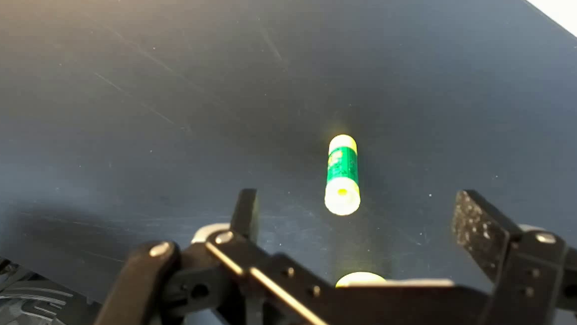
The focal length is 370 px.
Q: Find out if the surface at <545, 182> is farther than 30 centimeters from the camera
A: yes
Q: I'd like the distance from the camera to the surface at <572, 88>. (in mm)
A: 361
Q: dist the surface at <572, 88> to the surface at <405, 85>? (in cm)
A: 16.0
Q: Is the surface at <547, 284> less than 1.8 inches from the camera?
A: no
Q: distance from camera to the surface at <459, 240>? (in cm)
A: 15.6
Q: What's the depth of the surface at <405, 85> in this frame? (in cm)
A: 38.1
